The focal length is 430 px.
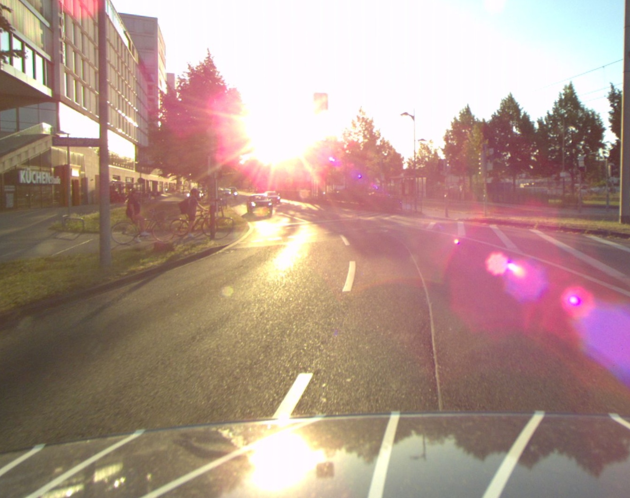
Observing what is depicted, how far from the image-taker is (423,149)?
46.8 meters

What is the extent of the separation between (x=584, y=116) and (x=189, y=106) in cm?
3733

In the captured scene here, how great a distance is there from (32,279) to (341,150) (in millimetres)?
36511

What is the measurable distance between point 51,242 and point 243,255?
313 inches

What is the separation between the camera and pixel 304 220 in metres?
25.3

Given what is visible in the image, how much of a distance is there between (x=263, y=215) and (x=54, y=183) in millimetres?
20940

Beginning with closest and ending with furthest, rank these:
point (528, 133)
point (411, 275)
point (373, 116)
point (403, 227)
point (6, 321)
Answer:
point (6, 321) → point (411, 275) → point (403, 227) → point (373, 116) → point (528, 133)

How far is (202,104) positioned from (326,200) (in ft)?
60.4

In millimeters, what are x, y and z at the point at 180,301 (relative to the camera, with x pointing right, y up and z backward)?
(-2053, -809, -7681)

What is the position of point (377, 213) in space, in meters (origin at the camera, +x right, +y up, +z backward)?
(4.56, 2.48, -28.89)

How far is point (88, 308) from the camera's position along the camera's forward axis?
25.2 ft

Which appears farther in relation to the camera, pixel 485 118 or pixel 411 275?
pixel 485 118

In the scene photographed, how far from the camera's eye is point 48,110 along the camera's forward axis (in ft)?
143

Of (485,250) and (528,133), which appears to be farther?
(528,133)

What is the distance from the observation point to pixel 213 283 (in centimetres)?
896

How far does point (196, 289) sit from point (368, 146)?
29.8 meters

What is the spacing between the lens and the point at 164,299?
25.8ft

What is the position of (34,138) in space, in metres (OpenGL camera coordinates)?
(-22.01, 9.27, -38.94)

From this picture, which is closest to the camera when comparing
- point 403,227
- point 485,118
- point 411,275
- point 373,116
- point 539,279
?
point 539,279

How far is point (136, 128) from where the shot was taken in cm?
8074

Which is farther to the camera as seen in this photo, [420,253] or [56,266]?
[56,266]

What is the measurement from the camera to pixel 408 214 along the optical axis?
85.8ft

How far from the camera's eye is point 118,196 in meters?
61.9
